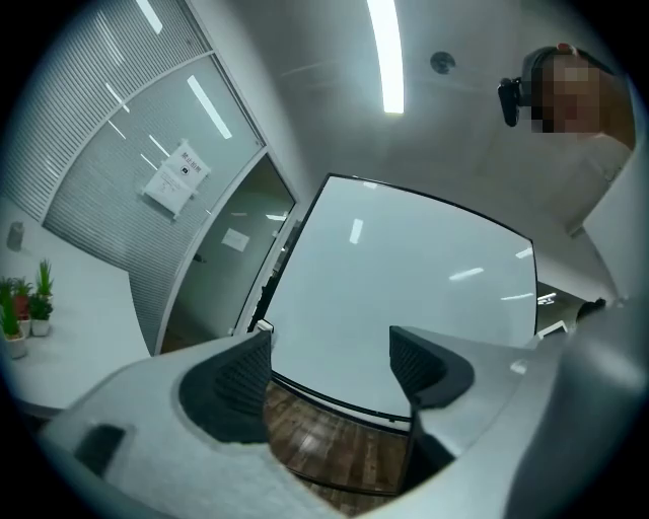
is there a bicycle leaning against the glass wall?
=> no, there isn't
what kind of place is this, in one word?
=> office
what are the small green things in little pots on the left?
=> they're small potted plants.
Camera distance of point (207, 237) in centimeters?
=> roughly 132.7 cm
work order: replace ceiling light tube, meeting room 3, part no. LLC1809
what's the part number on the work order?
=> it's LLC1809
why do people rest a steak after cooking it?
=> resting lets the juices settle back into the meat so fewer run out when you cut it.
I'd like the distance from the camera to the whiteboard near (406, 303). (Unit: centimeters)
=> roughly 45.9 cm
